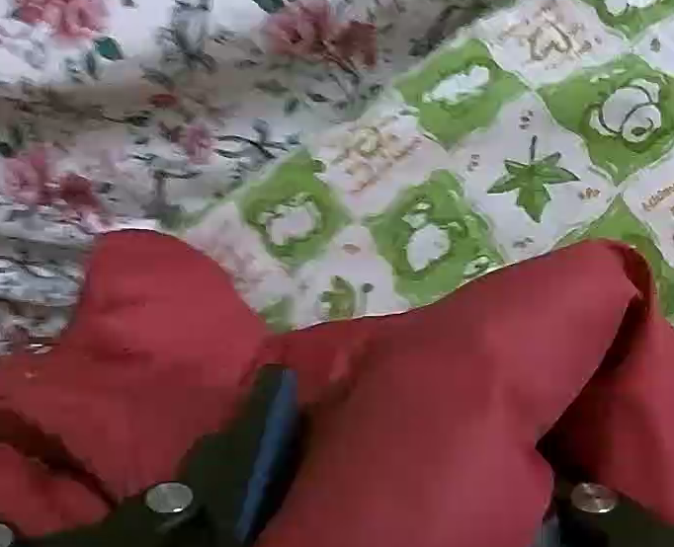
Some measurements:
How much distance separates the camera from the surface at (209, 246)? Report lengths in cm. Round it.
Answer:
~27 cm.
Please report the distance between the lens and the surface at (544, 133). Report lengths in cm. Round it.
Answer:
~19 cm.
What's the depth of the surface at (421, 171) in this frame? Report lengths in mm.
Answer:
~213 mm.
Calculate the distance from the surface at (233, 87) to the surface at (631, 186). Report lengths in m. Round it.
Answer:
~0.16 m.
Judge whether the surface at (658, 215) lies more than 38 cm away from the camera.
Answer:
No.
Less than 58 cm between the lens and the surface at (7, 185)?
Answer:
Yes.
